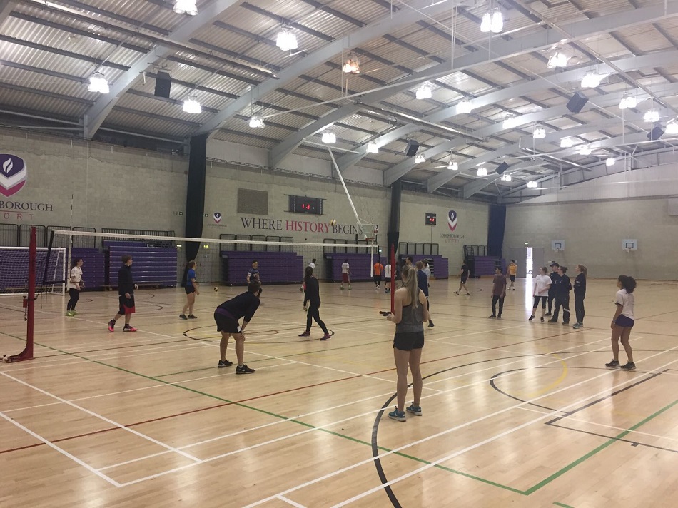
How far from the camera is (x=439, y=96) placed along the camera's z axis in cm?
2655

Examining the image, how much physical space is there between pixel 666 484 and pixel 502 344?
692 cm

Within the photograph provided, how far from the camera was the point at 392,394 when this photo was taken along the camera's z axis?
7.11 m

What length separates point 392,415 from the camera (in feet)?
19.8

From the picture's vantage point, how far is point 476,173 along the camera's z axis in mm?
41281

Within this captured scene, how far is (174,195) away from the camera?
88.7ft

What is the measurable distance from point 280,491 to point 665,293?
94.6 feet

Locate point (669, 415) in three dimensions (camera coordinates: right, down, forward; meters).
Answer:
(4.00, 1.96, 6.25)

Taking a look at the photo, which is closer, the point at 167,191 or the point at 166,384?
the point at 166,384

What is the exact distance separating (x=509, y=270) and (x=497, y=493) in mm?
26294

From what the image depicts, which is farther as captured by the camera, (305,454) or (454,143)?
(454,143)

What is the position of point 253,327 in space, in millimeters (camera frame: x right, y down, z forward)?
(-2248, 1947, 13578)

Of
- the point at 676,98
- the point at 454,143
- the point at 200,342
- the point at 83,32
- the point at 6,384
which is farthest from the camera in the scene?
the point at 454,143

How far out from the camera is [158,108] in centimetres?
2430

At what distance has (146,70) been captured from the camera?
66.0 feet

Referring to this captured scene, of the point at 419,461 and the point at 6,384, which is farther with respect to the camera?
the point at 6,384

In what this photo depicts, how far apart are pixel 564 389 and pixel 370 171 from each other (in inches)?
1202

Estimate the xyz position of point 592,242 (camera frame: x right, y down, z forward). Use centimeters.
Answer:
(2060, -96, 4194)

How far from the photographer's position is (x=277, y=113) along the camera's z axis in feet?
78.6

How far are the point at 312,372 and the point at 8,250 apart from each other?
61.5 ft

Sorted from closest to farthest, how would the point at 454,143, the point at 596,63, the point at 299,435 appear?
the point at 299,435
the point at 596,63
the point at 454,143

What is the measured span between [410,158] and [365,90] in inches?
470

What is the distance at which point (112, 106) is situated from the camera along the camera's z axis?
21.7 metres
